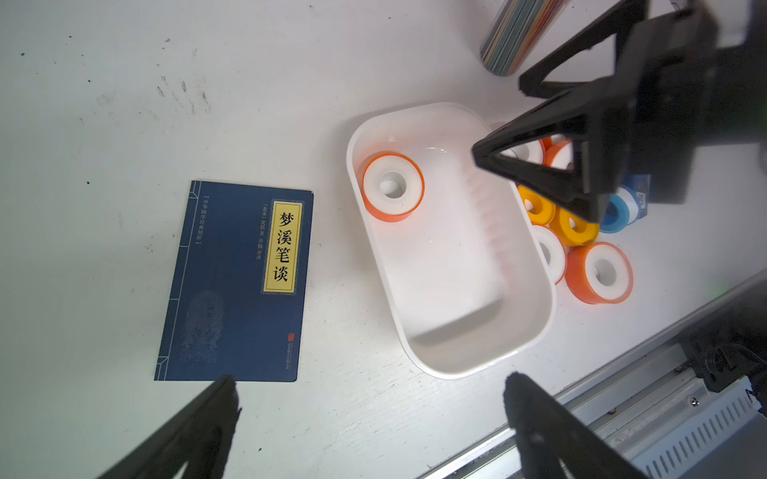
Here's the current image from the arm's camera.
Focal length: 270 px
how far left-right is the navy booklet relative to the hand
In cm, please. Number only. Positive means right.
-14.3
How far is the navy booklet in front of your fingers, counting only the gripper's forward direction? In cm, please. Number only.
16.0
